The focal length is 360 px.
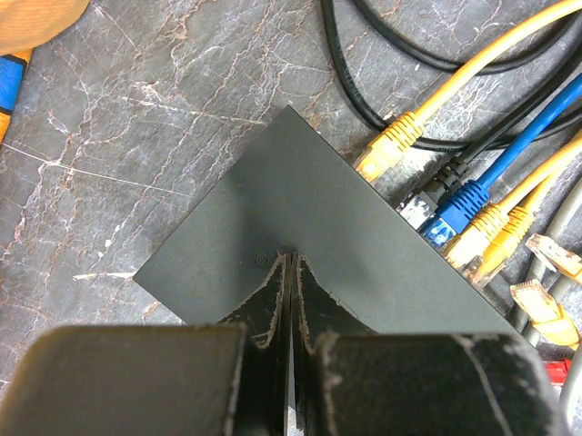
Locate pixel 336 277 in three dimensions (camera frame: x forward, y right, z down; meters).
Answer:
(0.154, 0.017, 0.025)

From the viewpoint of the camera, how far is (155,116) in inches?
6.43

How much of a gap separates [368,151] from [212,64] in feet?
0.262

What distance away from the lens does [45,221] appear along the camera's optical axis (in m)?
0.174

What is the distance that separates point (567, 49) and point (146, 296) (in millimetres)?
231

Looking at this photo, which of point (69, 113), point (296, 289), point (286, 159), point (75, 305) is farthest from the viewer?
point (75, 305)

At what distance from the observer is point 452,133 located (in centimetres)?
16.5

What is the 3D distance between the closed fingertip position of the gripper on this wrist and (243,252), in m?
0.021

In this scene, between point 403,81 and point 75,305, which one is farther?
point 75,305

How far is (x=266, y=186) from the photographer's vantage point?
145 millimetres

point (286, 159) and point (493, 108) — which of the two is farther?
point (493, 108)

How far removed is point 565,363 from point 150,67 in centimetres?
25.5

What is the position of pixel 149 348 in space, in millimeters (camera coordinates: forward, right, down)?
(32, -13, 12)

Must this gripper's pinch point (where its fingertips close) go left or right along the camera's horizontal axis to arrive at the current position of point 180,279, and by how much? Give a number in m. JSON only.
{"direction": "left", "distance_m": 0.048}

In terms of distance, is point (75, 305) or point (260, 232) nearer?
point (260, 232)

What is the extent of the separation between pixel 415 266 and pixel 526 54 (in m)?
0.107

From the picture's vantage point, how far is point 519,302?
0.527 feet

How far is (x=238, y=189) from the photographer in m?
0.145

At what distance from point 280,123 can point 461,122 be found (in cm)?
8.7

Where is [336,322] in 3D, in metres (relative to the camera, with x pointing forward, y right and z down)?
(0.082, 0.009, 0.024)

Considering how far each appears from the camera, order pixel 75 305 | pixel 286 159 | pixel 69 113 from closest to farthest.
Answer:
pixel 286 159
pixel 69 113
pixel 75 305

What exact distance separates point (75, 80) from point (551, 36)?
0.700 feet

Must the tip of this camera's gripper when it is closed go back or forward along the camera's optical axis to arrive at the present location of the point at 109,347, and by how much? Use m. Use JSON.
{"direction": "back", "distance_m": 0.117}

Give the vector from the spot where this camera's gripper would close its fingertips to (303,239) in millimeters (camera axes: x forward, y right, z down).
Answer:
(0, 5, -10)

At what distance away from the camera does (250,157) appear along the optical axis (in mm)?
142

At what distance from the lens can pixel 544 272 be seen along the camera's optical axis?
179 mm

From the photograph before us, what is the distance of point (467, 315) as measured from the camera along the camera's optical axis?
15.8 centimetres
